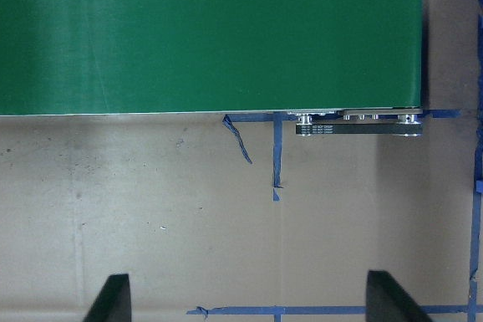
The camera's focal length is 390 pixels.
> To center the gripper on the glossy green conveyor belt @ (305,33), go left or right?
Right.
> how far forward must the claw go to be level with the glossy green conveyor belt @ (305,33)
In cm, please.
24.6 centimeters.
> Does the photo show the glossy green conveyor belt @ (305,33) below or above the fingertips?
Above.
